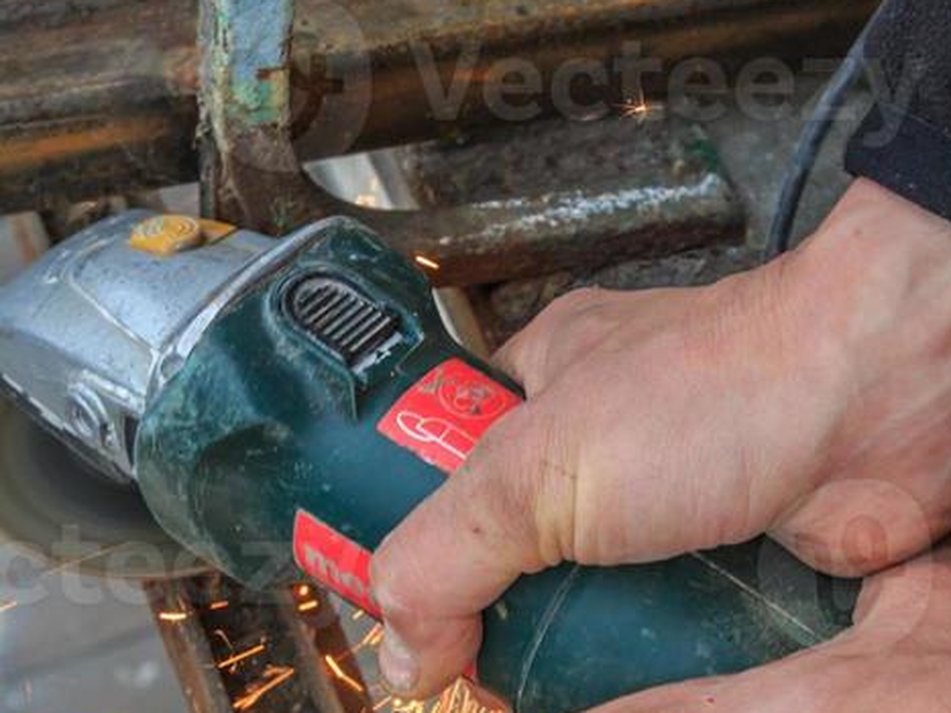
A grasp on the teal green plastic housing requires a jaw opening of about 8.0cm.
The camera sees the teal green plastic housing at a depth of 70.6cm.
